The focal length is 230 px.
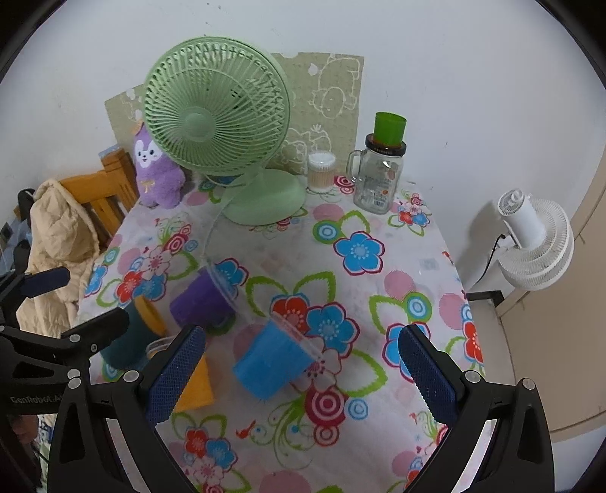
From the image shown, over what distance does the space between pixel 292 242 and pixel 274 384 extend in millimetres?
235

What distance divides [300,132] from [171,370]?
486 mm

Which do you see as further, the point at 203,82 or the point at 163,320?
the point at 163,320

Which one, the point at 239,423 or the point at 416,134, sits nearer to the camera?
the point at 239,423

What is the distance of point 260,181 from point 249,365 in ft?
1.082

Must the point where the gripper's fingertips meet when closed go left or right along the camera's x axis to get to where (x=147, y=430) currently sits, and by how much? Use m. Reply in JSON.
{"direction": "left", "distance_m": 0.044}

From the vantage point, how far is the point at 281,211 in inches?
16.68

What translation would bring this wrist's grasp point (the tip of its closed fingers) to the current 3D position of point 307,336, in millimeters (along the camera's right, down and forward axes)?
(7, 63, 158)

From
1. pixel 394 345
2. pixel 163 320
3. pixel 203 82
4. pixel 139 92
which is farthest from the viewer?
pixel 139 92

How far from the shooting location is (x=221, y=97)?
0.666 feet

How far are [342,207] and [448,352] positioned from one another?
0.321 m

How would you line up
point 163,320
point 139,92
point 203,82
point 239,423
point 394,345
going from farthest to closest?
point 139,92, point 163,320, point 394,345, point 239,423, point 203,82

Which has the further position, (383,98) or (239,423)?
(383,98)

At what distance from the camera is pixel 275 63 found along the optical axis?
0.629 feet

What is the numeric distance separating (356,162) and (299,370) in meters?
0.360

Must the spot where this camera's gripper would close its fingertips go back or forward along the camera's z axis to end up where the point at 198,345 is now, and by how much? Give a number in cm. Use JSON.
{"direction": "back", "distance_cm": 2.7}

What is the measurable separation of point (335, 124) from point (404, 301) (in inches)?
14.55

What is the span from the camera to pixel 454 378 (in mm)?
64

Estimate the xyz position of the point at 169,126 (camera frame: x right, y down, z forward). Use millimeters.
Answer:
(-171, -173, 233)

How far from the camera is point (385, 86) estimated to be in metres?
0.349

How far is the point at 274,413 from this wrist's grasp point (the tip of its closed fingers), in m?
0.176

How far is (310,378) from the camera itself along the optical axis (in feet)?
0.833

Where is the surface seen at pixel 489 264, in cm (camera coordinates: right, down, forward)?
(54.9, 1.5, 51.9)

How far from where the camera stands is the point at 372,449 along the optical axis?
193mm

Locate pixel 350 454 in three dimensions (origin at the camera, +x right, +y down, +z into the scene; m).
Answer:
(0.056, 0.221, 0.192)

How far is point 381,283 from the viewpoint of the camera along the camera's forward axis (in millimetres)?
334

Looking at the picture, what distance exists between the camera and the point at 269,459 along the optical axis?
19.0 centimetres
